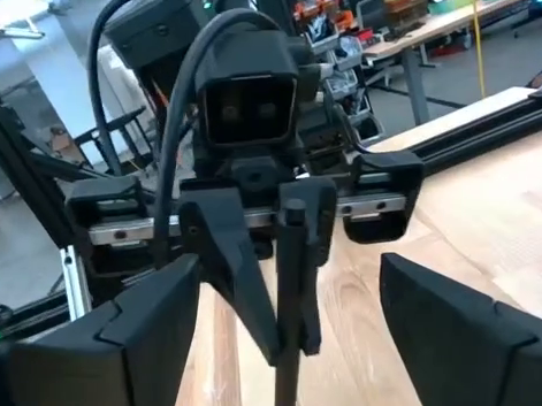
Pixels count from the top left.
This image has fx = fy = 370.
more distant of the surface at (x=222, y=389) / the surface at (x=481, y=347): surface at (x=222, y=389)
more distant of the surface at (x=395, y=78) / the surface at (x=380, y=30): surface at (x=395, y=78)
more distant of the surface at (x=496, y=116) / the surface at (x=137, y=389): surface at (x=496, y=116)
